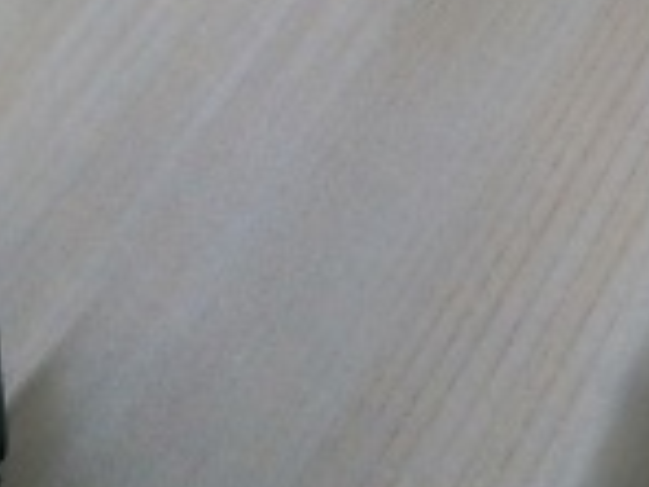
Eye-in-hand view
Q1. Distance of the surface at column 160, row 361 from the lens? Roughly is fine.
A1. approximately 0.11 metres

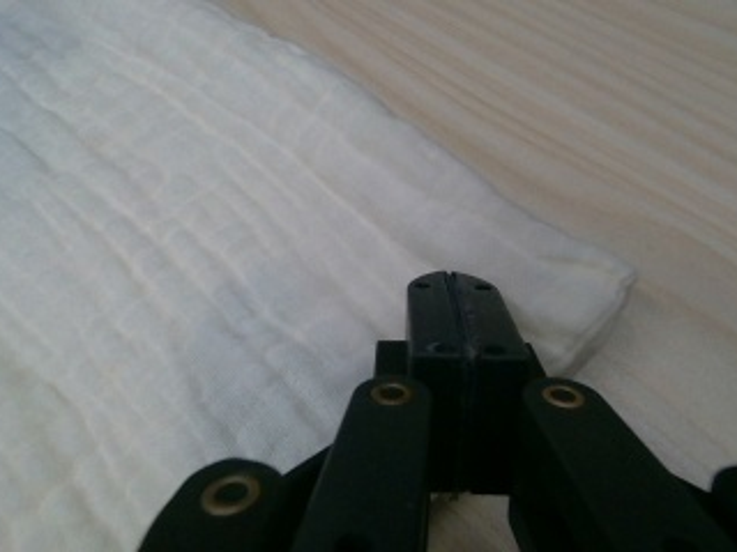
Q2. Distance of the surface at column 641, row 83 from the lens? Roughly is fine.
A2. approximately 0.14 metres

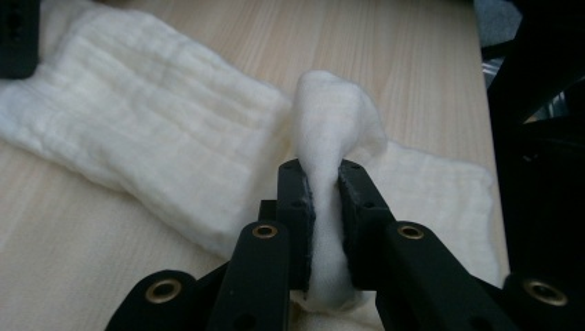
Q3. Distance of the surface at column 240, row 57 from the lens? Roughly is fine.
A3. approximately 0.16 metres

